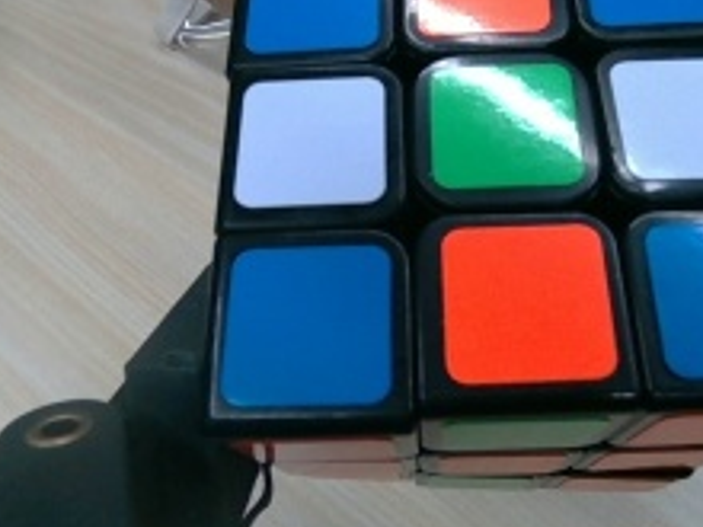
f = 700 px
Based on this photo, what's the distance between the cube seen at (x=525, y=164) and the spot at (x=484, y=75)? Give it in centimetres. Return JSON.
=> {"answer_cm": 1.2}
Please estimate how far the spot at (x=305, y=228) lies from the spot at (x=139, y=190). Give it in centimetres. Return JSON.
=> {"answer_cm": 20.4}
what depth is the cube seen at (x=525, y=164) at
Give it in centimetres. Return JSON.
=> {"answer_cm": 7.1}
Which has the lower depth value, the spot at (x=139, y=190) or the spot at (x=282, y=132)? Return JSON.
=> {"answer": "spot at (x=282, y=132)"}
